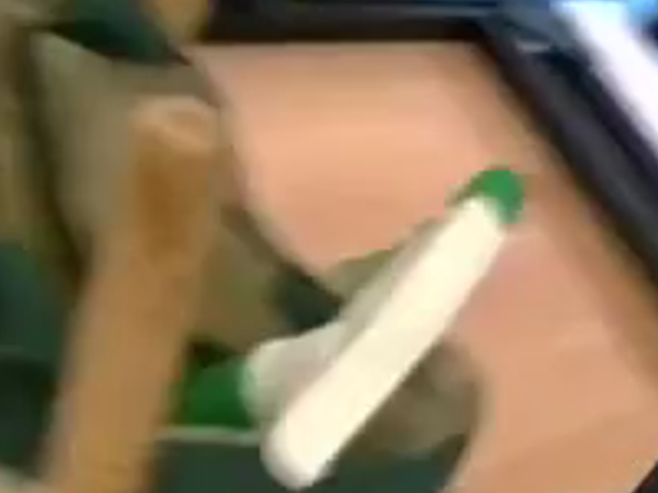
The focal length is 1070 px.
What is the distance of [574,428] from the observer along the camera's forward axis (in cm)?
47.8

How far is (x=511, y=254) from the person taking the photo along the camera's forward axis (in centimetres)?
53.6

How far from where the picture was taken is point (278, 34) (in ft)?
1.827

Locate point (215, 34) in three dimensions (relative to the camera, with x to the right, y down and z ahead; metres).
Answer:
(-0.049, -0.099, 0.537)

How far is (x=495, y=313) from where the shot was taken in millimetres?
505

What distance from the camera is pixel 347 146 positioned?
0.536m

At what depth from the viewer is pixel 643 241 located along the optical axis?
575 mm

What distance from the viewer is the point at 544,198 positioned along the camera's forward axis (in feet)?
1.905

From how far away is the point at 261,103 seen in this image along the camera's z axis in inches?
20.82

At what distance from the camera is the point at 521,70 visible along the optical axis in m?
0.626
